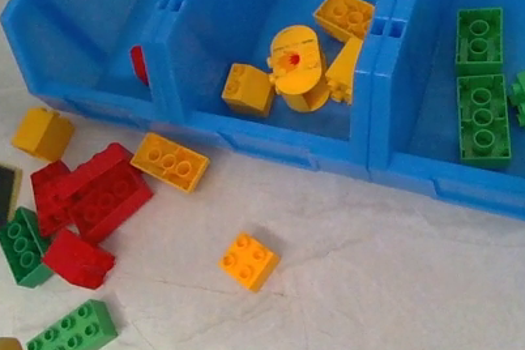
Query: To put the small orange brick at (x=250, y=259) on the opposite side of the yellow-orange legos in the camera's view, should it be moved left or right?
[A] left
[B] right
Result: B
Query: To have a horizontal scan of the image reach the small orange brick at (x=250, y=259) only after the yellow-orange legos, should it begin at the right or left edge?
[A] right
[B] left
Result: A
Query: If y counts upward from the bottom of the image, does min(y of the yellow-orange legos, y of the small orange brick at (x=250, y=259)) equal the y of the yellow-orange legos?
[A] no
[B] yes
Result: A
